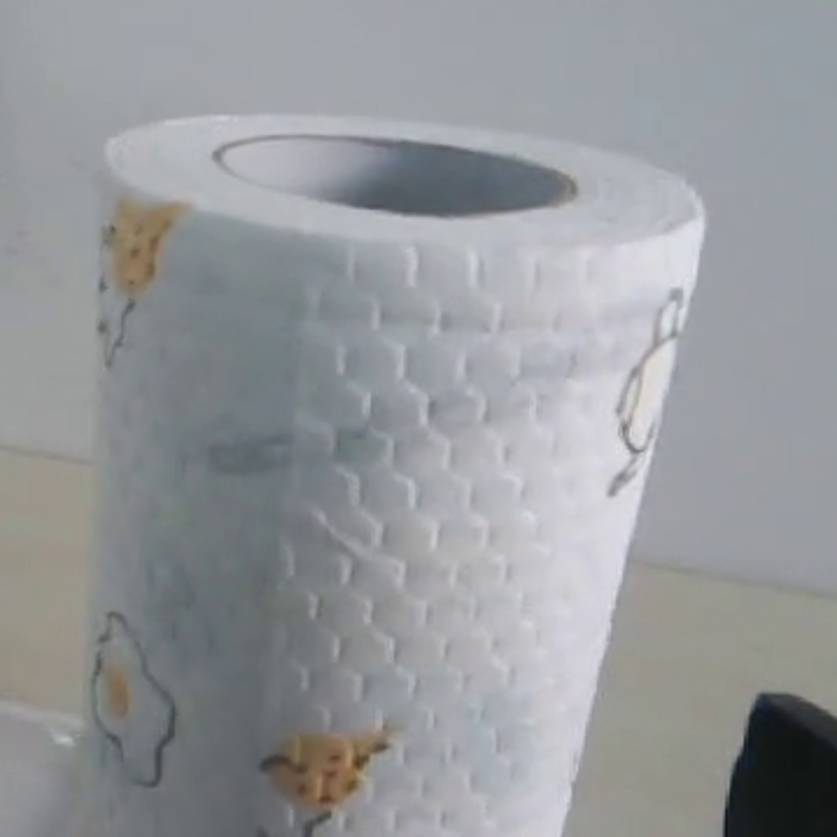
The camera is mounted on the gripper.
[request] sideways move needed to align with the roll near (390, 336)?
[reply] right by 12 millimeters
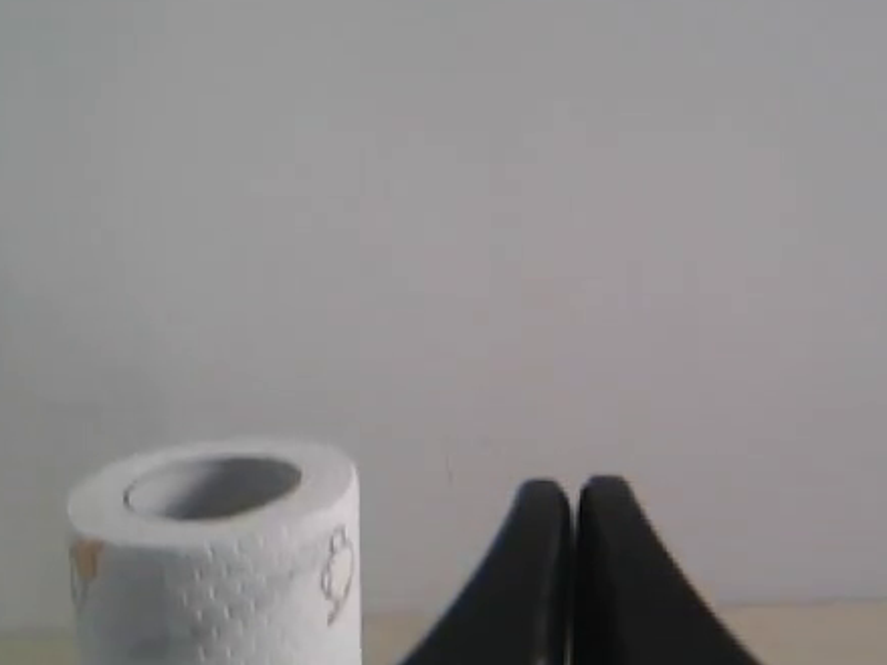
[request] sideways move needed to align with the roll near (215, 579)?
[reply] left by 95 millimeters
